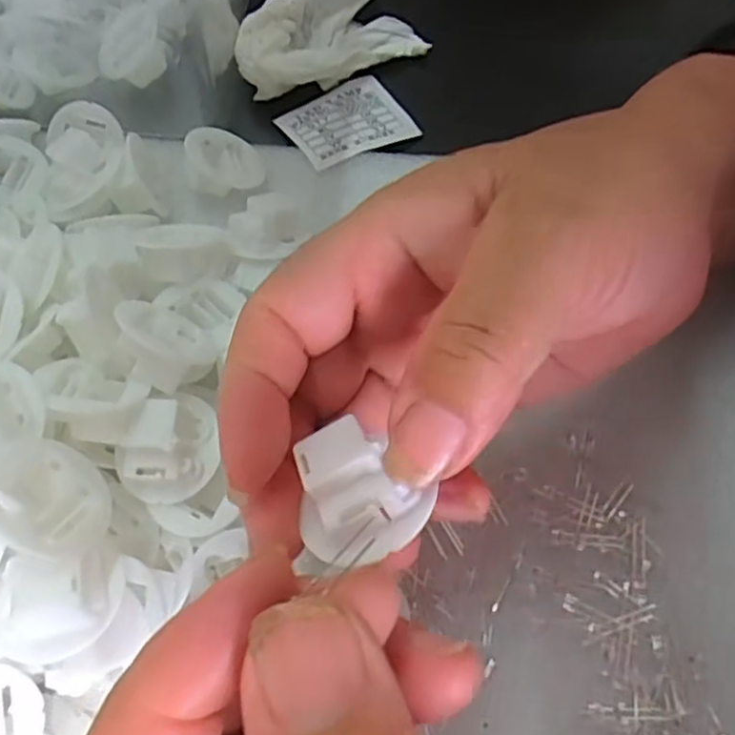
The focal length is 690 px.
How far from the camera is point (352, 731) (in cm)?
9.5

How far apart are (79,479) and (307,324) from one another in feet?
0.257

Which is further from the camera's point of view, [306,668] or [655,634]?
[655,634]

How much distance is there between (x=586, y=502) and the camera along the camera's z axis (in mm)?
228

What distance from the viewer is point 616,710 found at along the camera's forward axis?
20.8 centimetres

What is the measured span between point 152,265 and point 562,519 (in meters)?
0.158

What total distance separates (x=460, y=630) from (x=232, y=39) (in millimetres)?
253

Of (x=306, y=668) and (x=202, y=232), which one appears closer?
(x=306, y=668)

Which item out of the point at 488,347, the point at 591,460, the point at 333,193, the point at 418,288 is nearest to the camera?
the point at 488,347

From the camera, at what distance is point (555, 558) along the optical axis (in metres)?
0.223

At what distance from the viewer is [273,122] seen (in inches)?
11.92

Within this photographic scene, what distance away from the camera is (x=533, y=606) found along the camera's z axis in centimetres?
21.9

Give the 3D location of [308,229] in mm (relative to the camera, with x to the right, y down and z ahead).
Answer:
(-23, -53, 260)

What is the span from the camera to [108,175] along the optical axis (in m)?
0.249

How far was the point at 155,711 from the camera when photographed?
0.333 feet

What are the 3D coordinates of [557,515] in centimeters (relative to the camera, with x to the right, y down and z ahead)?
(6.0, 4.7, 22.7)

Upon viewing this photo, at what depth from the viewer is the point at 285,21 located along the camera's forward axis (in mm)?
303

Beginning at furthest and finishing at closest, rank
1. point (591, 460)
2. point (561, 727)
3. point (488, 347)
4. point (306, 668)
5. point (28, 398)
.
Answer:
point (591, 460), point (561, 727), point (28, 398), point (488, 347), point (306, 668)

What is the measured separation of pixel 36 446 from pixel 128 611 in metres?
0.050

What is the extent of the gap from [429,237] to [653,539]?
13.2 cm

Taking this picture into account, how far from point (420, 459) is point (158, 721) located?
0.068 m

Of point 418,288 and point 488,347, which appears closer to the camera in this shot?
point 488,347

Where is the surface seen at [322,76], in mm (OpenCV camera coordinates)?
(-20, -130, 300)
